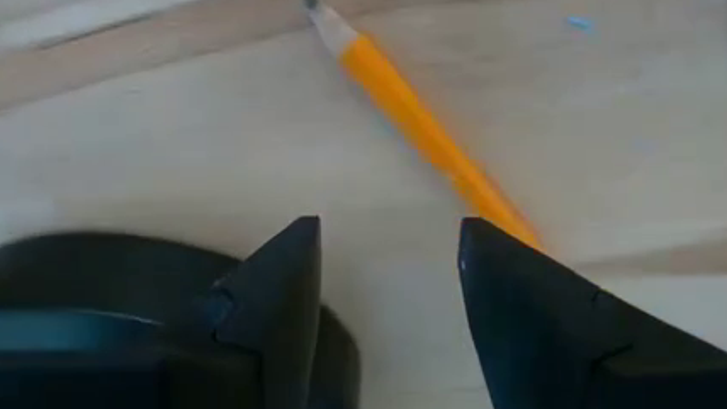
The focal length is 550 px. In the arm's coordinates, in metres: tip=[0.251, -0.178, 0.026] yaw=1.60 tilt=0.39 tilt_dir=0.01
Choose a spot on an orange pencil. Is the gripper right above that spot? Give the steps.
Orange pencil: pixel (349, 43)
Where the gripper would land: (391, 153)
Error right in the image ≈ -0.010 m
Error up in the image ≈ 0.030 m
Image right, in the arm's axes = (cos(yaw), sin(yaw)) = (cos(1.60), sin(1.60)) = (-0.029, 1.000)
Image up, in the arm's axes = (-sin(yaw), cos(yaw)) = (-1.000, -0.029)
Move = error right × image right + error up × image up = -0.010 × (-0.029, 1.000) + 0.030 × (-1.000, -0.029) = (-0.030, -0.011) m
Goal = tip + move = (0.251, -0.178) + (-0.030, -0.011) = (0.221, -0.189) m
Length of the move = √((-0.030)² + (-0.011)²) = 0.032 m
Lined up (within 0.02 m)? 0.032 ≥ 0.02, so no
